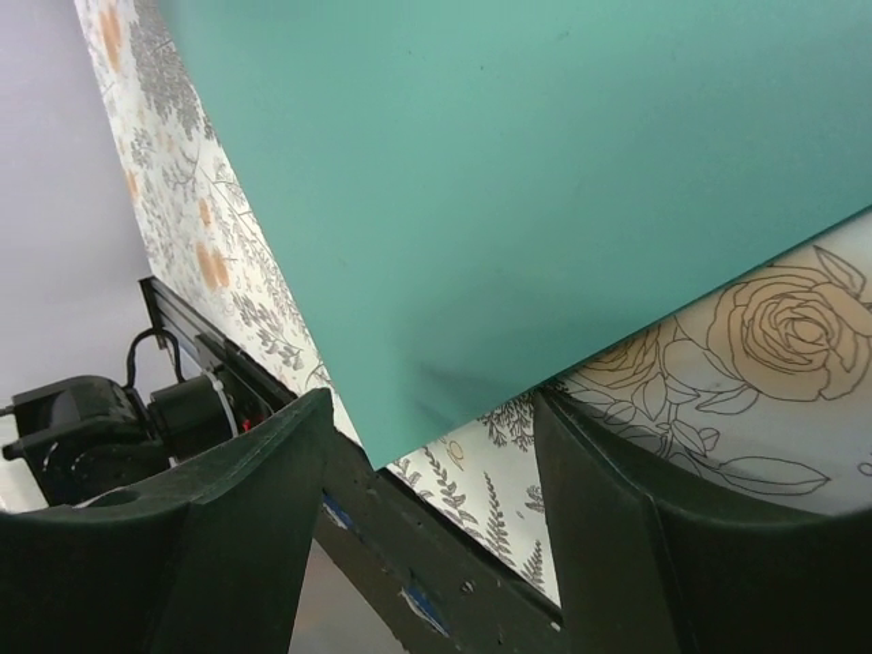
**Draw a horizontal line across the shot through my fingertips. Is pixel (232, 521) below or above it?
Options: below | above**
below

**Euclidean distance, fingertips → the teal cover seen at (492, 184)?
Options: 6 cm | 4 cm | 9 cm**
6 cm

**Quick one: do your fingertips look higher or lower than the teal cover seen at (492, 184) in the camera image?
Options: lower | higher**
lower

